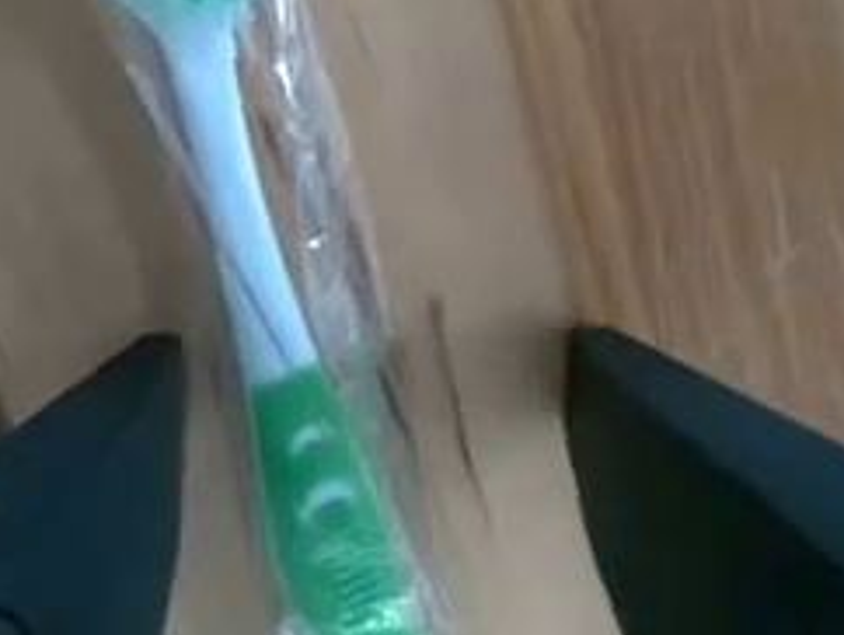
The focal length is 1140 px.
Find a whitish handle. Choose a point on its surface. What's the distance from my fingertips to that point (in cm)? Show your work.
Where the fingertips would meet: at (399, 367), depth ≈ 10.9 cm
Whitish handle: at (277, 350), depth ≈ 9.8 cm
Forward = object depth - fingertip depth = 9.8 - 10.9 = -1.1 cm
Right of the fingertips ≈ -1.2 cm
Down from the fingertips ≈ -0.3 cm
Straight-line distance = sqrt(forward^2 + right^2 + down^2) = sqrt((-1.1)^2 + (-1.2)^2 + (-0.3)^2) = 1.7 cm
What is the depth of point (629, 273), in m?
0.108
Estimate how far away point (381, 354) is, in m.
0.106
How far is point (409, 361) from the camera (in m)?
0.106
